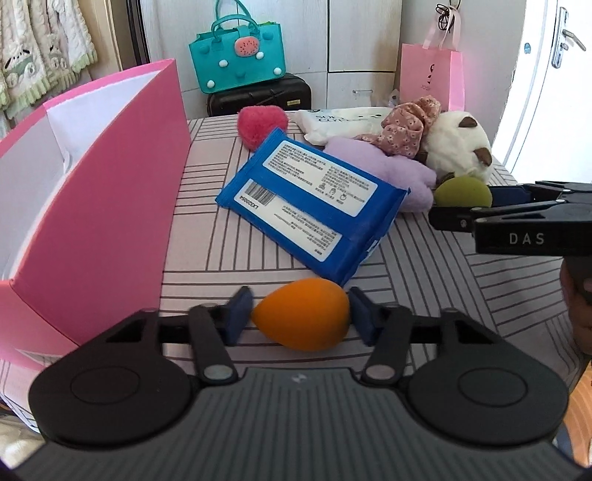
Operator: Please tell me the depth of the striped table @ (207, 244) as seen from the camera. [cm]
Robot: Looks like 20.0 centimeters.
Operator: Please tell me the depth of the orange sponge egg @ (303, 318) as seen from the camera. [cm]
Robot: Looks like 12.4 centimeters.
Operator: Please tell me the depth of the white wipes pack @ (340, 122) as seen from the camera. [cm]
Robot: Looks like 27.9 centimeters.
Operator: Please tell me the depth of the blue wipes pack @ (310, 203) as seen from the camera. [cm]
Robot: Looks like 19.7 centimeters.
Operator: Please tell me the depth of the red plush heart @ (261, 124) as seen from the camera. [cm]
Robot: Looks like 27.4 centimeters.
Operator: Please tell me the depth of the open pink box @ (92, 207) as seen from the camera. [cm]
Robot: Looks like 9.8 centimeters.
